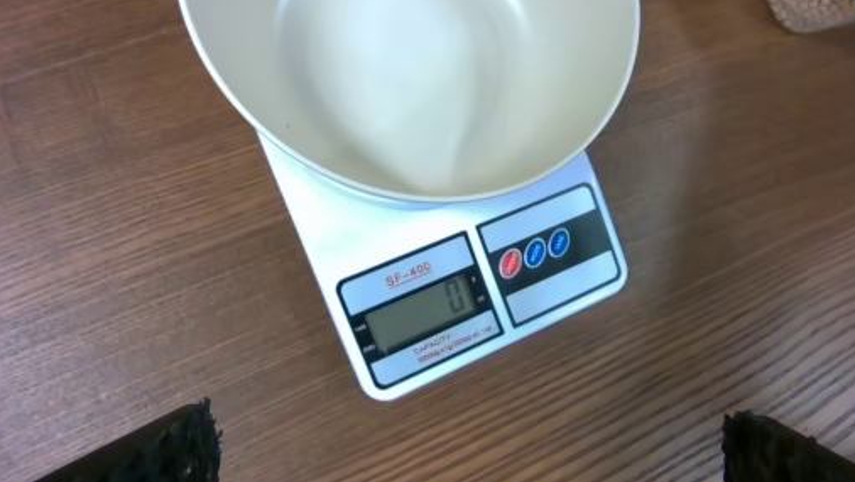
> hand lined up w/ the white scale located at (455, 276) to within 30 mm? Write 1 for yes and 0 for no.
0
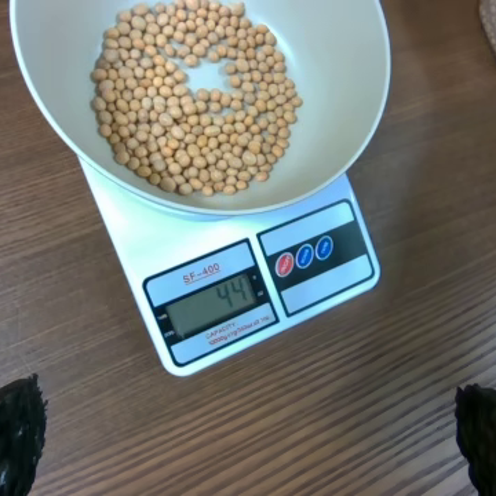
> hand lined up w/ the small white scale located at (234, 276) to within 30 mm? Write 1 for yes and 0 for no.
0
